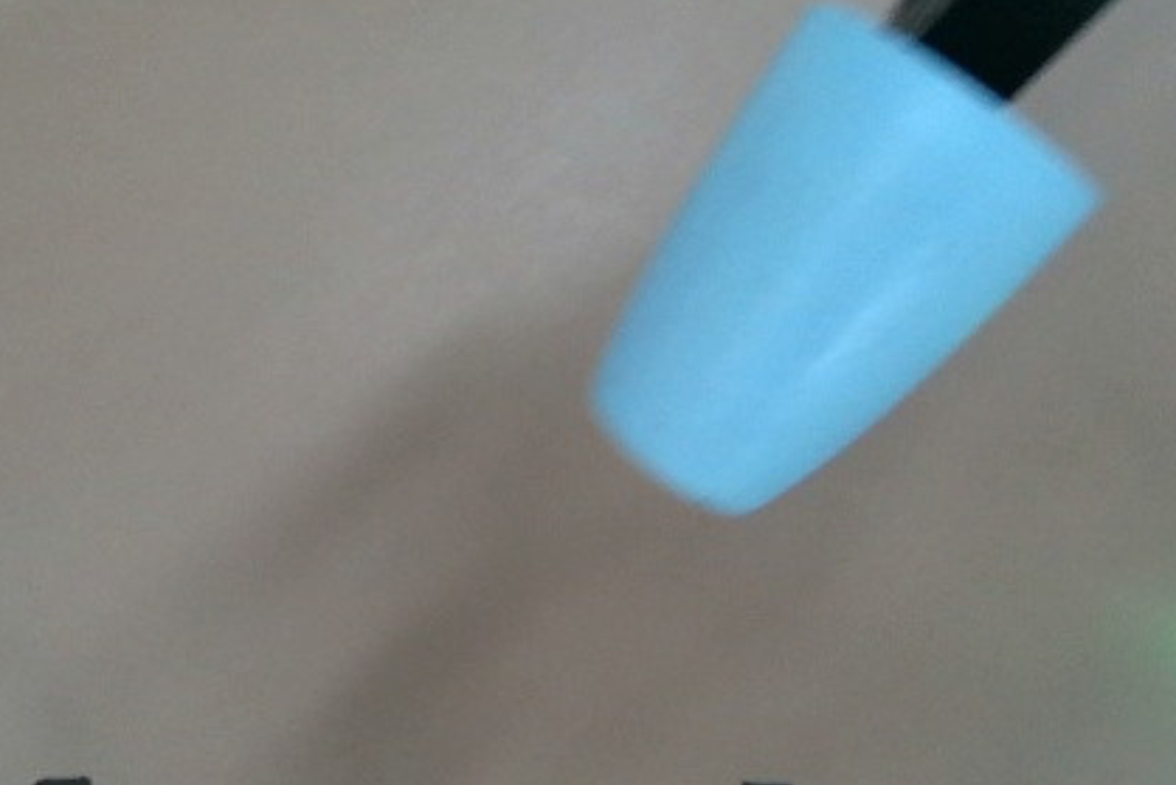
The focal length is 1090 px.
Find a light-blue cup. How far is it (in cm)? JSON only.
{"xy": [879, 201], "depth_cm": 29.1}
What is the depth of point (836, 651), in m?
0.714
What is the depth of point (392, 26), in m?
0.712
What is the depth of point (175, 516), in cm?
64.5
